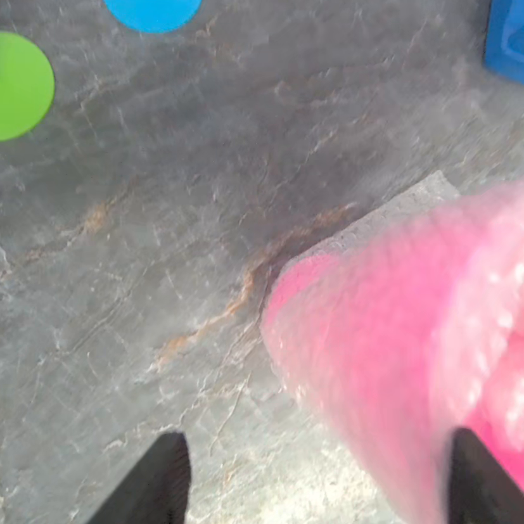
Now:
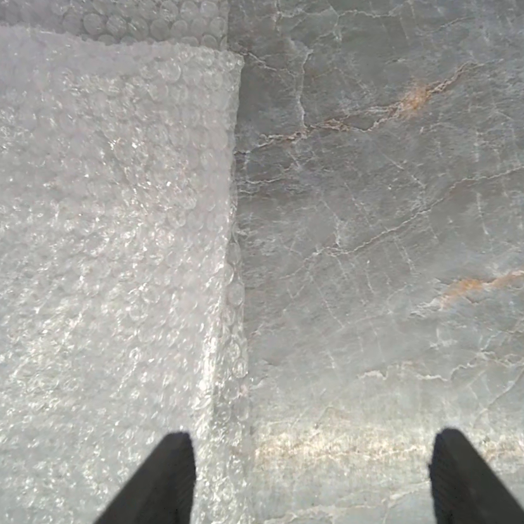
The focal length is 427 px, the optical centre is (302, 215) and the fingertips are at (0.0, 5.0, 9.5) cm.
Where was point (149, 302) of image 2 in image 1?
out of view
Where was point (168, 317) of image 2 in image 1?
out of view
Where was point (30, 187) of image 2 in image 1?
out of view
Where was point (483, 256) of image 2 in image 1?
[182, 316]
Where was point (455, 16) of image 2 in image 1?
[114, 144]
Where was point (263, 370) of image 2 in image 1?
[15, 478]
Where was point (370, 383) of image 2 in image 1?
[114, 452]
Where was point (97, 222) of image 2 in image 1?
out of view
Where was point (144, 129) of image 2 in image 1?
out of view
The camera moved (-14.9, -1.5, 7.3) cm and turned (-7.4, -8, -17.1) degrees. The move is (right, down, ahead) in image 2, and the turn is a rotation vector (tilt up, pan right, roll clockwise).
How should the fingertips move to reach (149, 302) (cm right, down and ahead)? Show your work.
In image 1: out of view, so can't triangulate
Depth by eye ≈ 21.5 cm
Right of the camera ≈ -7.7 cm
Down from the camera ≈ 4.1 cm
From the fingertips = (right, down, depth) − fingertips = (-7.7, 4.1, 21.5) − (0.0, 5.0, 9.5) = (-7.7, -0.9, 12.0) cm
Is that point where the fingertips would close? no
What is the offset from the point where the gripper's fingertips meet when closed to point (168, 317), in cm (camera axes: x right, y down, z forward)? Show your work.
In image 1: out of view, so can't triangulate
Depth by eye ≈ 21.5 cm
Right of the camera ≈ -6.8 cm
Down from the camera ≈ 4.8 cm
From the fingertips = (right, down, depth) − fingertips = (-6.8, 4.8, 21.5) − (0.0, 5.0, 9.5) = (-6.8, -0.2, 12.0) cm
Is that point where the fingertips would close? no
